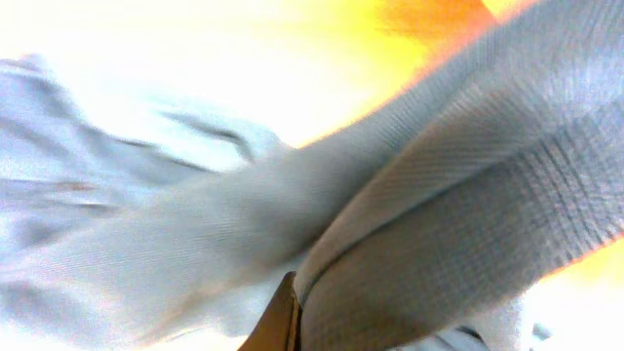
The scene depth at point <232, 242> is 240 millimeters.
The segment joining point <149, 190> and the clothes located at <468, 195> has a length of 244 millimeters.
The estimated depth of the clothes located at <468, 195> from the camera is 75 millimeters.
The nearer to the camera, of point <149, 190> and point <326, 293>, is point <326, 293>.
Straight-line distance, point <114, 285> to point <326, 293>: 192 millimeters.
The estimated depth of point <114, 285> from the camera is 208 millimeters.
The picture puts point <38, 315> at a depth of 190 millimeters.
